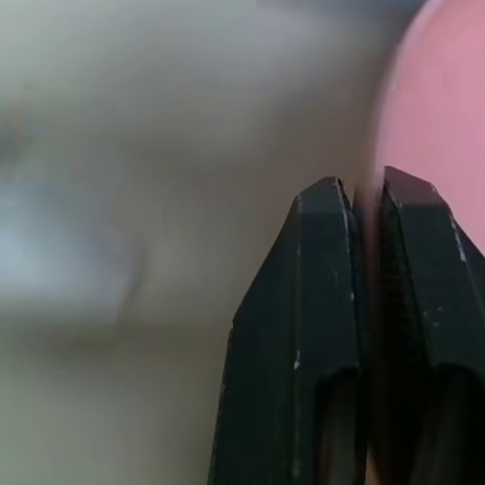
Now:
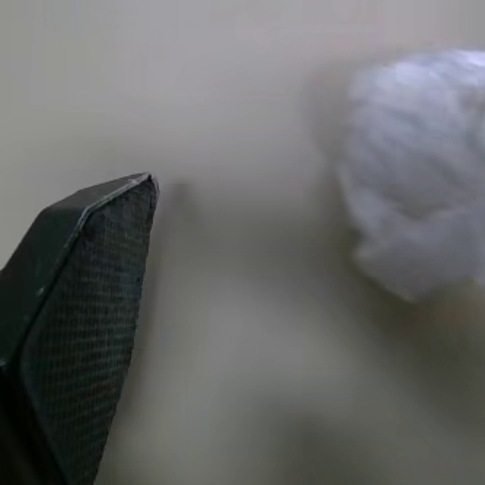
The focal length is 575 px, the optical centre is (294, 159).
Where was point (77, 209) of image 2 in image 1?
on the gripper
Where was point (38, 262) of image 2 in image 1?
on the gripper
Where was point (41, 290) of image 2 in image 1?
on the gripper
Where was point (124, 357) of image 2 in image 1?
on the gripper
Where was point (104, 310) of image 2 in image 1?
on the gripper
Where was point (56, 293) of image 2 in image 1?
on the gripper
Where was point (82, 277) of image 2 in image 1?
on the gripper
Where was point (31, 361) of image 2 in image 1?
on the gripper
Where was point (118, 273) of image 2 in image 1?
on the gripper
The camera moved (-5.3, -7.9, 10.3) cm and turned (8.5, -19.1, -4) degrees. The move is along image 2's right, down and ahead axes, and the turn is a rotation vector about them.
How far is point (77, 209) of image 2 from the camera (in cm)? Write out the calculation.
Match in image 1: it moves with the camera, so can't triangulate
Depth by eye ≈ 7.2 cm
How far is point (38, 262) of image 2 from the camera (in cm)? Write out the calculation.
Match in image 1: it moves with the camera, so can't triangulate
Depth by eye ≈ 6.5 cm
